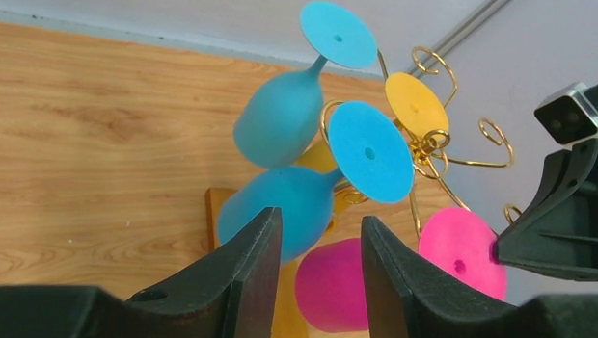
1. Does the camera see point (87, 142) at a greater distance than point (148, 320)?
Yep.
2. how far away is point (191, 24) from the camera in this shot
I'd estimate 70.1 cm.
3. what depth is point (580, 36) at
It's roughly 75.3 cm from the lens.
